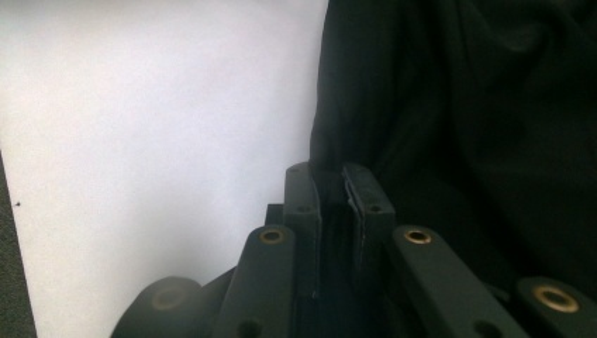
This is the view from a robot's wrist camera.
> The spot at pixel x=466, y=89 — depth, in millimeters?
160 millimeters.
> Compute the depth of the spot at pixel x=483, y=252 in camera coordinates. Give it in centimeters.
12.5 centimeters.
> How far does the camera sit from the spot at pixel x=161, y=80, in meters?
0.156 meters.
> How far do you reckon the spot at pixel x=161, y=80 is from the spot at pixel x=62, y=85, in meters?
0.050 meters.
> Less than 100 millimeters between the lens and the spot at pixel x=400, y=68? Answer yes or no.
No.
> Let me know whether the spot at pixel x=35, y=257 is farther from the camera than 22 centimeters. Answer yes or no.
No.
